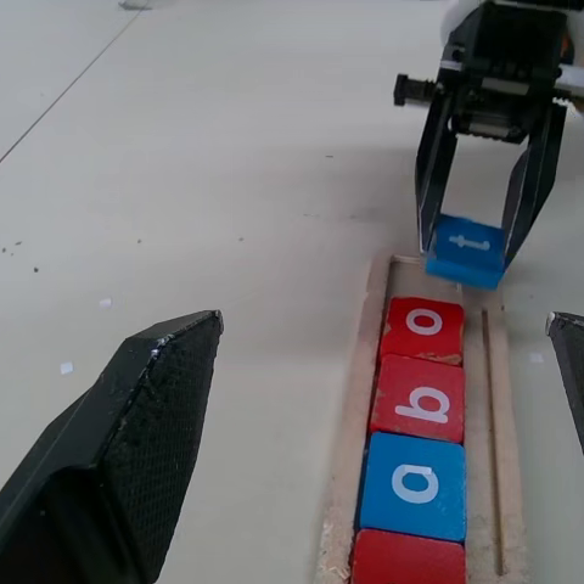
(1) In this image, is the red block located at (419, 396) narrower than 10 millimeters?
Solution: Nope.
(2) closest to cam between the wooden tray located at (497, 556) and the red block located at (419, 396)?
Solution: wooden tray
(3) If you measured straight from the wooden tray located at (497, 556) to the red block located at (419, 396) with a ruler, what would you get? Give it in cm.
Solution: 5.3
